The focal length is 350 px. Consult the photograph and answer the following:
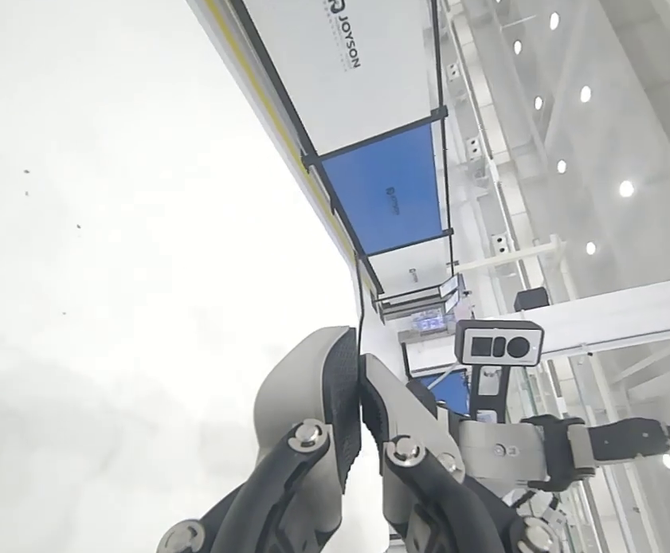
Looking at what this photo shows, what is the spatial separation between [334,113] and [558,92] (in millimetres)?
3871

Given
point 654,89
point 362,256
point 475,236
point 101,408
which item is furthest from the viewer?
point 475,236

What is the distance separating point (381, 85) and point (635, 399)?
4259 mm

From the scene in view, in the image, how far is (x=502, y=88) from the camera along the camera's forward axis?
509.0 centimetres

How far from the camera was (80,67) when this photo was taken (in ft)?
0.756

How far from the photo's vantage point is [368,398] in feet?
0.343

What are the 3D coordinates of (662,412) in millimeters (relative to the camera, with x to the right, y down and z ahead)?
(3387, 1407, 3291)

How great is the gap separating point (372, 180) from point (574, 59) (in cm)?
356.0

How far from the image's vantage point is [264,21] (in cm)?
167.0

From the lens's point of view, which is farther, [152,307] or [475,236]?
[475,236]

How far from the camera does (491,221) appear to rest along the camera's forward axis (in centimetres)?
466.9

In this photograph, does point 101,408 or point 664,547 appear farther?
point 664,547

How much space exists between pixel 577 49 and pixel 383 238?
3458 mm

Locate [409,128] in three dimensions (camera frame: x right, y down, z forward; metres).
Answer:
(0.408, -0.748, 2.028)

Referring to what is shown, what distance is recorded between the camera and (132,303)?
0.710 feet

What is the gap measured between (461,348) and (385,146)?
1.982 m

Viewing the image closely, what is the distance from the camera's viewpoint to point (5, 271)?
0.158 m

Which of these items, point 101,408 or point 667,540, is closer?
point 101,408

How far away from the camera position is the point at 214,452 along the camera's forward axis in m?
0.247

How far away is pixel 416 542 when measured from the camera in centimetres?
7.1

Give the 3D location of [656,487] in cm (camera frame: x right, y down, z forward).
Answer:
(345.6, 225.8, 328.2)

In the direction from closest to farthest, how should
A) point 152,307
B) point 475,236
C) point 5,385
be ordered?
1. point 5,385
2. point 152,307
3. point 475,236

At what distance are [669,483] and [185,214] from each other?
504.8 cm
